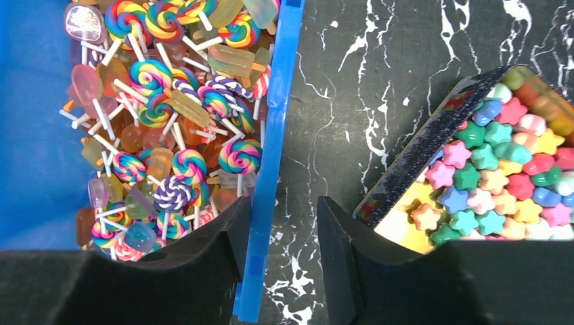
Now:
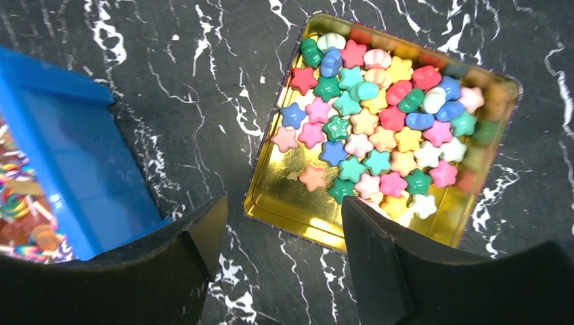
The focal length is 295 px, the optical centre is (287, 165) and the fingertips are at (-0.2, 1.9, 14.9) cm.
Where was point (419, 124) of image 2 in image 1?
[547, 201]
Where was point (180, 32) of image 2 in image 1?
[341, 21]
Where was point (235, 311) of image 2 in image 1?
[290, 322]
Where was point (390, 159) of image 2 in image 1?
[504, 224]
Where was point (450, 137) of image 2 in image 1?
[566, 222]
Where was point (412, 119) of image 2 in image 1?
[541, 194]
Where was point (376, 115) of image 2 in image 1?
[507, 177]
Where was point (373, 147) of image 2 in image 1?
[494, 207]
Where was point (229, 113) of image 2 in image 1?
[360, 123]
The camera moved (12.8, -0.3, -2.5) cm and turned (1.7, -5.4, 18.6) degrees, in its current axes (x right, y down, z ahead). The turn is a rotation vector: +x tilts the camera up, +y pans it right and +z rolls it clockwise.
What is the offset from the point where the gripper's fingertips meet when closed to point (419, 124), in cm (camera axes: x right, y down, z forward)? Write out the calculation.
In image 1: (547, 201)
Lens distortion: small
Corrected for the turn = (547, 201) rotated by (-1.7, 5.4, -18.6) degrees = (600, 116)
Parallax in x = 600 - 419 = 181 px
Pixels from centre = 600 - 287 = 313 px
Depth = (focal length × move right - pixels from centre × move ahead) / parallax = (295 × 12.8 - 313 × (-2.5)) / 181 = (3776 - (-782.5)) / 181 = 4558.5 / 181 = 25.2 cm
Right of the camera ≈ 11.4 cm
Down from the camera ≈ -3.6 cm
Offset = (right, down, depth) - fingertips = (11.4, -3.6, 25.2) - (-0.2, 1.9, 14.9) = (11.6, -5.5, 10.3) cm
Between the fingers? no
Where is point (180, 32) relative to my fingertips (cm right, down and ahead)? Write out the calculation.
In image 1: (341, 21)
Lens distortion: small
Corrected for the turn = (341, 21) rotated by (-1.7, 5.4, -18.6) degrees = (321, 16)
Parallax in x = 321 - 180 = 141 px
Pixels from centre = 321 - 287 = 34 px
Depth = (focal length × move right - pixels from centre × move ahead) / parallax = (295 × 12.8 - 34 × (-2.5)) / 141 = (3776 - (-85)) / 141 = 3861 / 141 = 27.4 cm
Right of the camera ≈ -10.1 cm
Down from the camera ≈ -12.5 cm
Offset = (right, down, depth) - fingertips = (-10.1, -12.5, 27.4) - (-0.2, 1.9, 14.9) = (-9.9, -14.4, 12.5) cm
Between the fingers? no
